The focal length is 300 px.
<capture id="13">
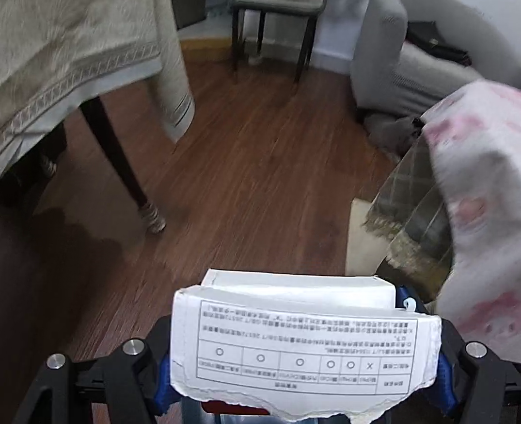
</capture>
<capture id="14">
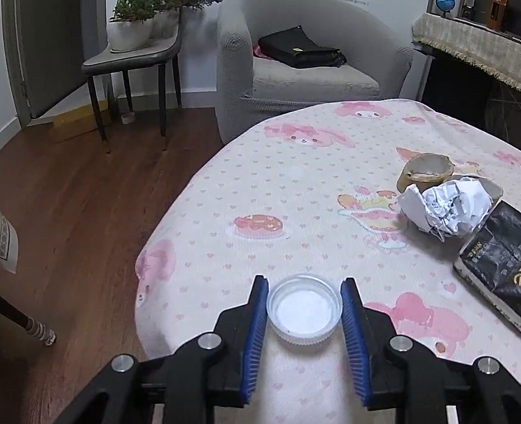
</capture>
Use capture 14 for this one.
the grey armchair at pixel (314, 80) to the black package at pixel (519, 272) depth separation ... 82.8 cm
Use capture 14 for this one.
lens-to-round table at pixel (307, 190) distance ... 21.1 cm
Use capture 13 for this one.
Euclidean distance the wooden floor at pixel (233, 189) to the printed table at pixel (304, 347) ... 81.4 cm
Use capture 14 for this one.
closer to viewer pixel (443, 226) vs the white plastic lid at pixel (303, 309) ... The white plastic lid at pixel (303, 309)
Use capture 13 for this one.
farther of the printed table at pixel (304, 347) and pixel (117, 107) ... Pixel (117, 107)
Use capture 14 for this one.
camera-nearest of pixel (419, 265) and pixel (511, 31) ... Pixel (419, 265)
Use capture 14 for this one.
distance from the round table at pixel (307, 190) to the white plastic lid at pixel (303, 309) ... 10.9 cm
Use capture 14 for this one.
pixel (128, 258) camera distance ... 82.1 cm
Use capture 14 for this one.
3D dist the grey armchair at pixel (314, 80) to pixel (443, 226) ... 93.2 cm
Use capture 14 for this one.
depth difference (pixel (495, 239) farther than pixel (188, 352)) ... 6.1 cm
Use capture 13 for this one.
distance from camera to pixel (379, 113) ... 110.8 cm
